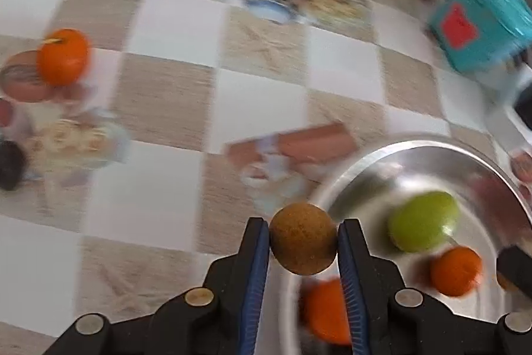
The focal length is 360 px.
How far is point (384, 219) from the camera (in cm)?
23.7
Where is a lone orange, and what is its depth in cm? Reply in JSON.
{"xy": [63, 57], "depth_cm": 17.8}
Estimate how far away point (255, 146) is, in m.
0.228
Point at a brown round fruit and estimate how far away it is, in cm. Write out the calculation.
Position in the image: (303, 238)
Endpoints: (303, 202), (303, 275)
Span in pixels = 275 - 202 = 73 px
True span ≈ 2.6 cm
Distance from the camera = focal length · true span / span in pixels = 360 · 2.6 / 73 = 12.8 cm
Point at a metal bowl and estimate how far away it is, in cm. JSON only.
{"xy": [411, 148], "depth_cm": 23.3}
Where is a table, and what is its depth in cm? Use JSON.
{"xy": [168, 100], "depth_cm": 21.9}
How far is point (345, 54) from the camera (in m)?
0.287
